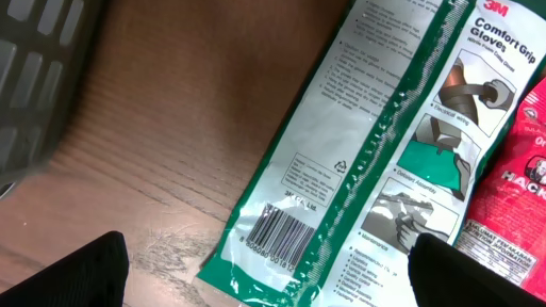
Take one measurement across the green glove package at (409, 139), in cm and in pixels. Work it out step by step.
Real span ≈ 13.0 cm
Edge pixels: (304, 84), (478, 176)
Span in the image = √((478 - 304)² + (176 - 84)²) = 197 px
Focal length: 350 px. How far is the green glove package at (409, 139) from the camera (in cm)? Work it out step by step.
Distance from the camera = focal length · real span / span in the image = 350 · 13.0 / 197 = 23.1 cm
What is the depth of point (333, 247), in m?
0.22
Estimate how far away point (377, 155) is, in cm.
22.6
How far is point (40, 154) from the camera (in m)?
0.21
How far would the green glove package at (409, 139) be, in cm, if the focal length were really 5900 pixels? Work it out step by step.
Distance from the camera = focal length · real span / span in the image = 5900 · 13.0 / 197 = 389.3 cm
